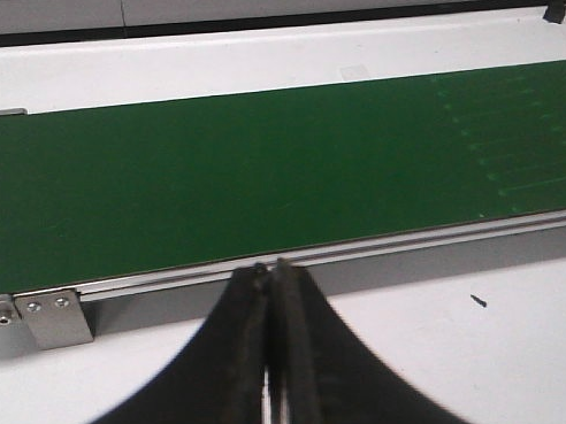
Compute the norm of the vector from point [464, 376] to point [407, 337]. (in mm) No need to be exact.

42mm

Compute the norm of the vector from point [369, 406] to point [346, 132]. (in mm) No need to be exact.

360mm

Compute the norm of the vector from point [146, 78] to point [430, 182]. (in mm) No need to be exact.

296mm

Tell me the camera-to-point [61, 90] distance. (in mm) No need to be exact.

520mm

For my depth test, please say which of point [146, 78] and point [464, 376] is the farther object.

Point [146, 78]

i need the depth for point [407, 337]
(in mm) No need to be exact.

403mm

